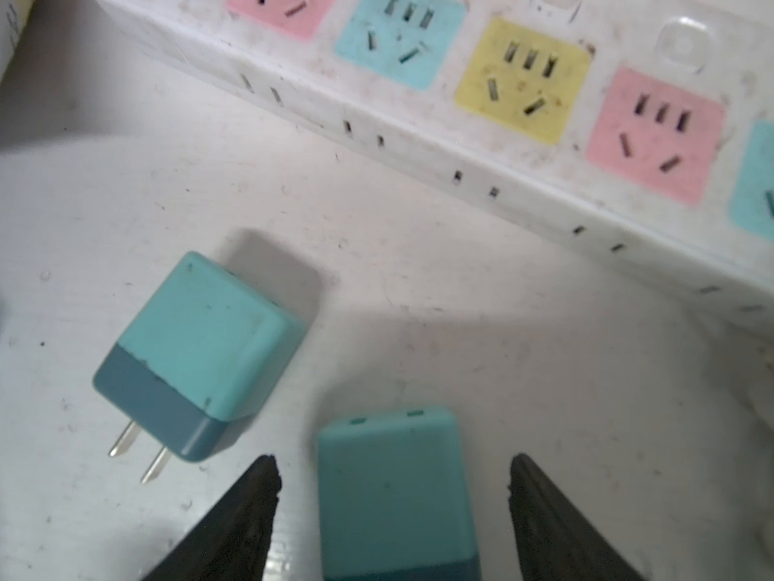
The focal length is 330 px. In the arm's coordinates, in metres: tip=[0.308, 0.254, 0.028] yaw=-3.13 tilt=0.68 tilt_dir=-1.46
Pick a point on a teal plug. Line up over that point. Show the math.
Teal plug: at (396, 501)
Going straight down, the gripper lands at: (390, 470)
Error right in the picture ≈ 0.002 m
Error up in the picture ≈ -0.005 m
Picture right, in the arm's axes = (cos(yaw), sin(yaw)) = (cos(-3.13), sin(-3.13)) = (-1.000, -0.012)
Picture up, in the arm's axes = (-sin(yaw), cos(yaw)) = (0.012, -1.000)
Move = error right × picture right + error up × picture up = 0.002 × (-1.000, -0.012) + (-0.005) × (0.012, -1.000) = (-0.002, 0.005) m
Target = tip + move = (0.308, 0.254) + (-0.002, 0.005) = (0.306, 0.259) m
Length of the move = √((-0.002)² + 0.005²) = 0.005 m
Lined up already (within 0.02 m)? 0.005 < 0.02, so yes
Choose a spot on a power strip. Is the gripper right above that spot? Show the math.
Power strip: at (581, 62)
Going straight down, the gripper lands at: (390, 470)
Error right in the picture ≈ 0.061 m
Error up in the picture ≈ 0.113 m
Picture right, in the arm's axes = (cos(yaw), sin(yaw)) = (cos(-3.13), sin(-3.13)) = (-1.000, -0.012)
Picture up, in the arm's axes = (-sin(yaw), cos(yaw)) = (0.012, -1.000)
Move = error right × picture right + error up × picture up = 0.061 × (-1.000, -0.012) + 0.113 × (0.012, -1.000) = (-0.060, -0.114) m
Target = tip + move = (0.308, 0.254) + (-0.060, -0.114) = (0.248, 0.140) m
Length of the move = √((-0.060)² + (-0.114)²) = 0.129 m
Lined up (within 0.02 m)? 0.129 ≥ 0.02, so no
